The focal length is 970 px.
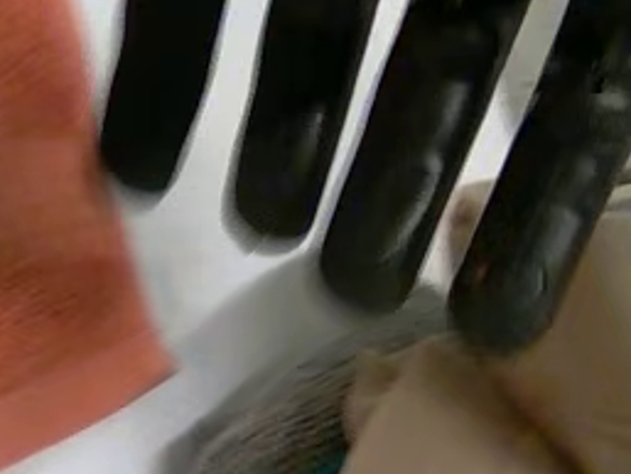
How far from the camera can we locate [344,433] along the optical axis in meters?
0.257

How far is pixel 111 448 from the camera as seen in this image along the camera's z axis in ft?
0.817

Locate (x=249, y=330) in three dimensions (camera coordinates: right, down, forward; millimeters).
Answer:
(-22, 31, 317)

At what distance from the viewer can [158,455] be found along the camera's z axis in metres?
0.264

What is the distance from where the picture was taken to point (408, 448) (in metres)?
0.200

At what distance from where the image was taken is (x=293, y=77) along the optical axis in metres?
0.139

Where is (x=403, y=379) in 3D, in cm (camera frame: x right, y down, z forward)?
(2.0, 3.3, 22.6)

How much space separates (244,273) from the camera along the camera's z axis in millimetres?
321

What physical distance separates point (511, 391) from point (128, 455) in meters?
0.105

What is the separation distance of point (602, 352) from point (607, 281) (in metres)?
0.013

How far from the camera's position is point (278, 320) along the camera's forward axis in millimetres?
333

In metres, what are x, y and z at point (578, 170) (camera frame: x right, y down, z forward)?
(0.031, -0.007, 0.122)

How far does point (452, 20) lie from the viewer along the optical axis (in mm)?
130

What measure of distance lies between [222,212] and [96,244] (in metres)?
0.068

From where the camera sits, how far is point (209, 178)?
0.315m
